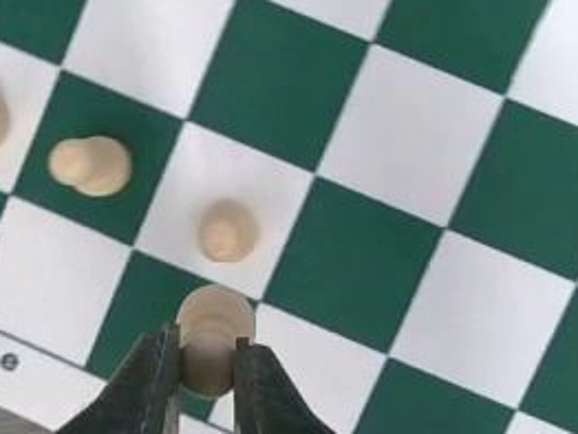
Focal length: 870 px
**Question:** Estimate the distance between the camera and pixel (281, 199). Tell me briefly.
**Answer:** 22.9 cm or so.

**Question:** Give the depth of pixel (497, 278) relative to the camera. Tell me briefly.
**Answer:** It's 22.9 cm away.

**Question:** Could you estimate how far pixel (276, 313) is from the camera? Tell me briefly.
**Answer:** Roughly 23.0 cm from the viewpoint.

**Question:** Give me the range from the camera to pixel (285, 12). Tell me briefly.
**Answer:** It's about 22.6 cm away.

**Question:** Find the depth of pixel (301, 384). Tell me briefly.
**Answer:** About 23.1 cm from the camera.

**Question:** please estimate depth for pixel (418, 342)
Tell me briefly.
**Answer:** Estimated at 23.0 cm.

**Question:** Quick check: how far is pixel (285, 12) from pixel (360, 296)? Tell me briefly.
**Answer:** 7.6 cm or so.

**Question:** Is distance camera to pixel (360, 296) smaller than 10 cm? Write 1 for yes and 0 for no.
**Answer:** 0

